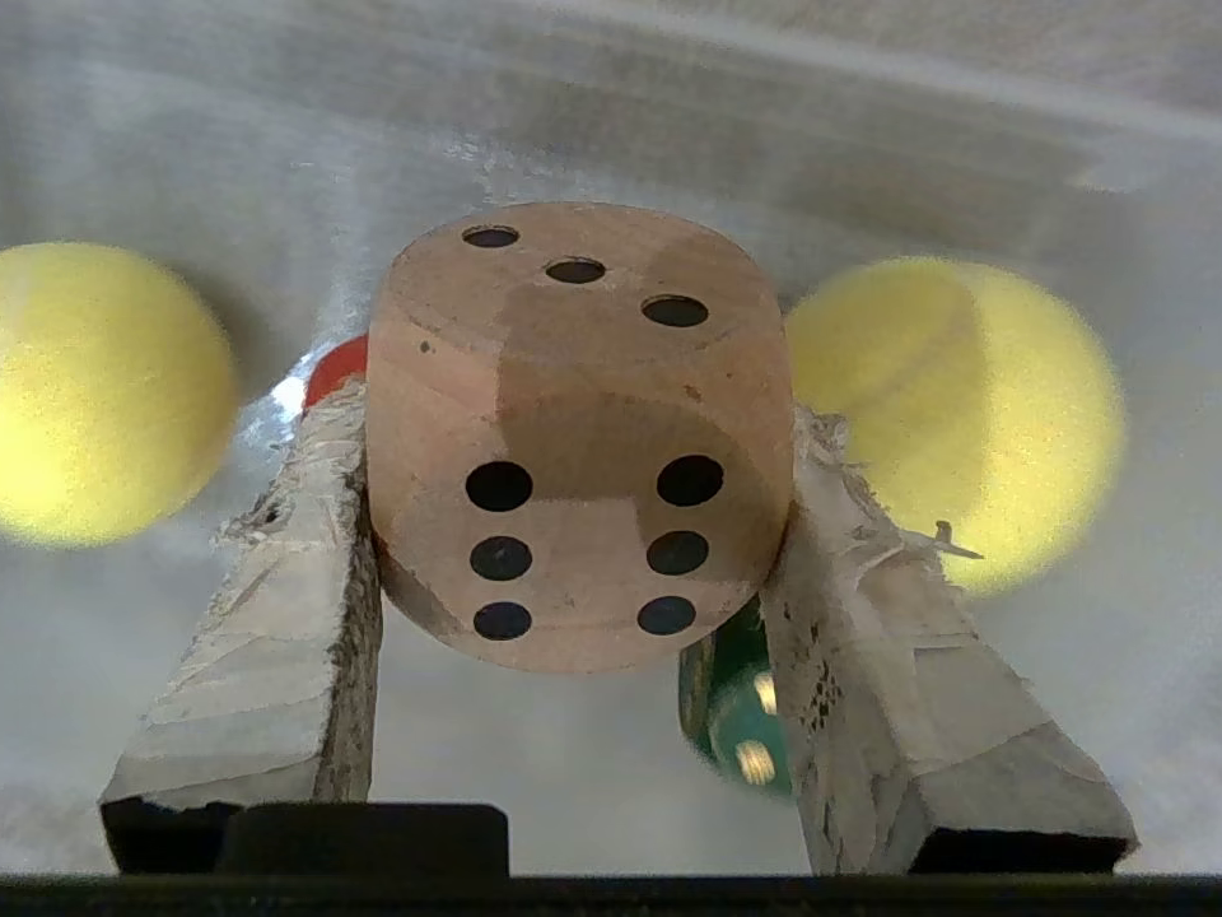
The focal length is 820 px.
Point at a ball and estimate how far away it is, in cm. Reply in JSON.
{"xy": [65, 390], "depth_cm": 15.5}
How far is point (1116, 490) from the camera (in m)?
0.192
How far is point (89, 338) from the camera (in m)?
0.154
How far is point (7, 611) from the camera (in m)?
0.268
